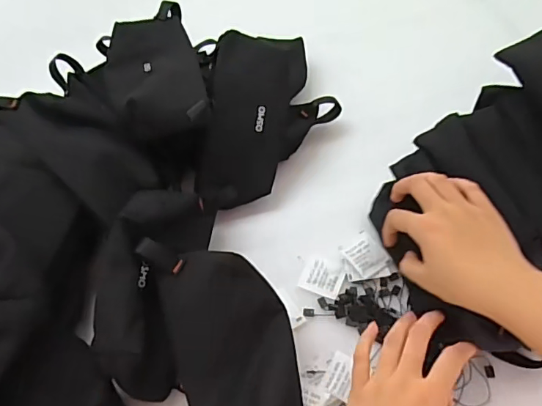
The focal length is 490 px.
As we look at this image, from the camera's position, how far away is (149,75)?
21.10 inches

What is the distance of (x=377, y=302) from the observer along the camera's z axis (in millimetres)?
474

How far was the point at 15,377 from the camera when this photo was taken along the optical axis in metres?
0.390

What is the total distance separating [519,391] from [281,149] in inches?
12.85

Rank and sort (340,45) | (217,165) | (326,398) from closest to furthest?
(326,398), (217,165), (340,45)

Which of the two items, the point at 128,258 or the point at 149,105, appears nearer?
the point at 128,258

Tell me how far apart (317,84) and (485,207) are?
303mm

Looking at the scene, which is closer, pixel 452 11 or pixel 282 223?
pixel 282 223

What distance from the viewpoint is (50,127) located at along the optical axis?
0.489m

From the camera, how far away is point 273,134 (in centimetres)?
54.2

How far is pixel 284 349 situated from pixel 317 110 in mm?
299

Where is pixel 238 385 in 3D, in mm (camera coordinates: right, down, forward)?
(-26, 149, 405)

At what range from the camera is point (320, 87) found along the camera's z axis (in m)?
0.640

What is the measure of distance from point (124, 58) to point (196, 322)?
0.308m

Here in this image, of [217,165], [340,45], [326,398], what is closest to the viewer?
[326,398]

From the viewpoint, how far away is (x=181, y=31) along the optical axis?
0.593 m

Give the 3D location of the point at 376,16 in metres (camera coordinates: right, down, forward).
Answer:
(0.176, -0.312, 0.822)

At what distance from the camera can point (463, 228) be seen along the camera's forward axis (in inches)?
15.75

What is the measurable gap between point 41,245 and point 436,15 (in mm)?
676

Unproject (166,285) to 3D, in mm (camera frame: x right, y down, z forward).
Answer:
(-92, 72, 436)

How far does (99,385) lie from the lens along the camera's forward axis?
39.5 cm

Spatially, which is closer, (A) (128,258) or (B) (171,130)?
(A) (128,258)

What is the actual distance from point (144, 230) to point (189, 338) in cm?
10.2
